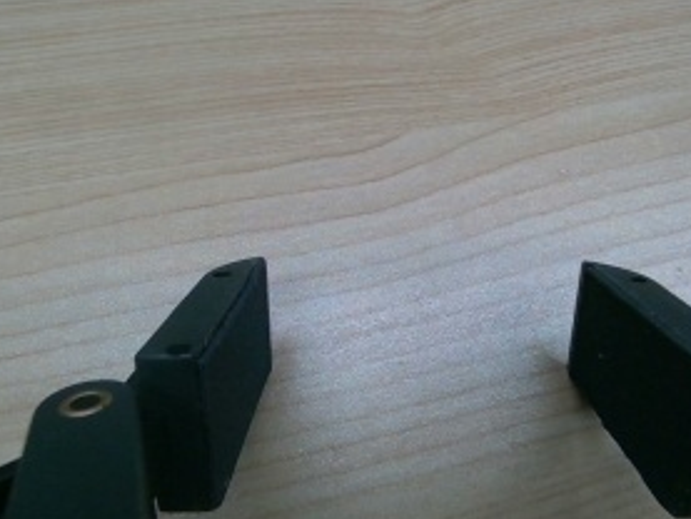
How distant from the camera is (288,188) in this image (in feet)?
0.441

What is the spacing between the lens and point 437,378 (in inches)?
4.30

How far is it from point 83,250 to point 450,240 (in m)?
0.085

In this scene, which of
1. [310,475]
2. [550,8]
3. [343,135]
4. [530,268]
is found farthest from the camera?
[550,8]

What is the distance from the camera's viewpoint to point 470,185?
13.3 centimetres

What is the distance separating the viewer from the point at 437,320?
0.115 m

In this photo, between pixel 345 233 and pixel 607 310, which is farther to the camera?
pixel 345 233

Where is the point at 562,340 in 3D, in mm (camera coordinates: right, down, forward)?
(46, 17, 112)

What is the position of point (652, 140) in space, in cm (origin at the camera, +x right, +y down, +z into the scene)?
(8.1, -3.1, 13.8)

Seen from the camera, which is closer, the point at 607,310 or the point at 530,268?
the point at 607,310

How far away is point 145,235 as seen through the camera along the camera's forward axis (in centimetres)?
12.9

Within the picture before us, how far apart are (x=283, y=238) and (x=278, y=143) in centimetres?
2.9

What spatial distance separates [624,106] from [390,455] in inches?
4.43

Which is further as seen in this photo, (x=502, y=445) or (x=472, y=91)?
(x=472, y=91)

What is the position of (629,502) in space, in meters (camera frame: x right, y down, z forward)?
(0.052, 0.045, 0.096)

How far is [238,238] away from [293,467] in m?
0.053

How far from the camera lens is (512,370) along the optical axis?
0.109 meters

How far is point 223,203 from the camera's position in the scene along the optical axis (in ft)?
0.435

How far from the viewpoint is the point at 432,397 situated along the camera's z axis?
10.7cm

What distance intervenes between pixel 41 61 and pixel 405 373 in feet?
0.449

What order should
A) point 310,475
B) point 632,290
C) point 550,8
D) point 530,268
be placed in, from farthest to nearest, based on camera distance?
point 550,8
point 530,268
point 310,475
point 632,290

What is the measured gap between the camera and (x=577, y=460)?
100 millimetres
